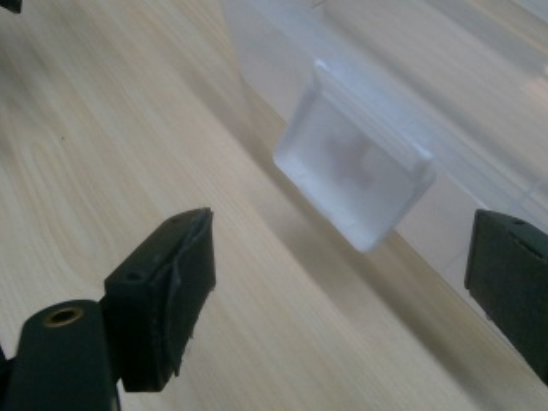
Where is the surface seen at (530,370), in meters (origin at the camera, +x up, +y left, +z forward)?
(-0.085, -0.131, 0.179)

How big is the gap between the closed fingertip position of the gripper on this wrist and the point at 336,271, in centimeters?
10.7

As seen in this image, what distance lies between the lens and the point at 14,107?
0.288 metres

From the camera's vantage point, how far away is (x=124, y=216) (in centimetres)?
24.2

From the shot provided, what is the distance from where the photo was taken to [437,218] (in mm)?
206

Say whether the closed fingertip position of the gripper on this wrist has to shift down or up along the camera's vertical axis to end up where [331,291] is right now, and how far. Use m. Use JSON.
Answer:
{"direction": "down", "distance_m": 0.042}

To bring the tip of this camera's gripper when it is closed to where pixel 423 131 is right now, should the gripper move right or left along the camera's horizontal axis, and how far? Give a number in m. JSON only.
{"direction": "right", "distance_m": 0.035}

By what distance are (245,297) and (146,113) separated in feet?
0.497

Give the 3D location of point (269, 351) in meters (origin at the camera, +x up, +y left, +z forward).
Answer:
(-0.078, 0.002, 0.199)

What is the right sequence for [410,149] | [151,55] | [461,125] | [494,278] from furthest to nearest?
1. [151,55]
2. [461,125]
3. [410,149]
4. [494,278]

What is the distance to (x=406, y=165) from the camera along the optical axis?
13.6 cm

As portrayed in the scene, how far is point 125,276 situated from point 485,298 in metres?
0.082

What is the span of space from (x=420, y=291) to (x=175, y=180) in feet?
0.543

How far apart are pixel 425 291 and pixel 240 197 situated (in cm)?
12.4

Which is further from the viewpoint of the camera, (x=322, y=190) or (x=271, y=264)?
(x=271, y=264)

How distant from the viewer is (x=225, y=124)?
0.263 metres

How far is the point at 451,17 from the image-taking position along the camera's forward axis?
281 mm

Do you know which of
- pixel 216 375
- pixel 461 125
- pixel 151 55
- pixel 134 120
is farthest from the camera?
pixel 151 55

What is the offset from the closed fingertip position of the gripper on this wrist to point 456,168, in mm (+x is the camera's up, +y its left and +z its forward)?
(19, -46, 15)

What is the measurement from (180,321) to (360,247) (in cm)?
10.1

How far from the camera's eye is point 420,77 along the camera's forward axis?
0.855 ft

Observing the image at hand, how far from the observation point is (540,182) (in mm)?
219

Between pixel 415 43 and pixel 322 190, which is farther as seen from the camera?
pixel 415 43

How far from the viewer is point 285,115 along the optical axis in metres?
0.251

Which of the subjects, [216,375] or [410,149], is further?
[216,375]

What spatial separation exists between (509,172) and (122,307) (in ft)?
0.784

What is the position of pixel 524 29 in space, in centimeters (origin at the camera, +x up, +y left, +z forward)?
(13.6, -19.3, 26.9)
